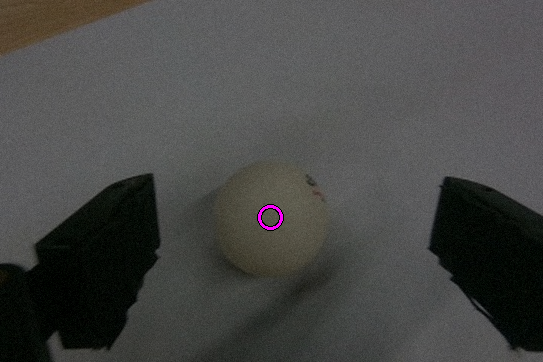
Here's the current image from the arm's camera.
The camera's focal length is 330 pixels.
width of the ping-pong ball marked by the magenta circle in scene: 4cm
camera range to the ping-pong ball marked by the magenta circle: 10cm
